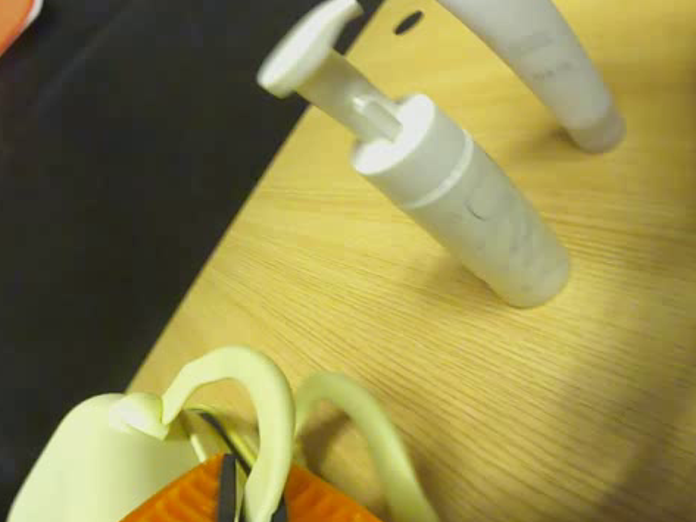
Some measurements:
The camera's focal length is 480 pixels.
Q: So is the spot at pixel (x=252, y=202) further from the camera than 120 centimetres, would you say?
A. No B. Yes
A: A. No
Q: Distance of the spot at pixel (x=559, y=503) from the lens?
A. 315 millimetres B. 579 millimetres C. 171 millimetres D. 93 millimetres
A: C. 171 millimetres
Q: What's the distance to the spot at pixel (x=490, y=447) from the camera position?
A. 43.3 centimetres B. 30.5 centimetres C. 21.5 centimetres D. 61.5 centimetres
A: C. 21.5 centimetres
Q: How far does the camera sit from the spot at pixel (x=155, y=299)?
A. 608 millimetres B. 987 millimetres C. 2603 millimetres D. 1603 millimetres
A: A. 608 millimetres
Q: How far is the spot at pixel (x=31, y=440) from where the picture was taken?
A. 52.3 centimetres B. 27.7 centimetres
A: A. 52.3 centimetres
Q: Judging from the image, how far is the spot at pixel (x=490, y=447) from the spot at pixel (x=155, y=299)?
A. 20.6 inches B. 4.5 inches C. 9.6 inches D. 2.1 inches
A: A. 20.6 inches
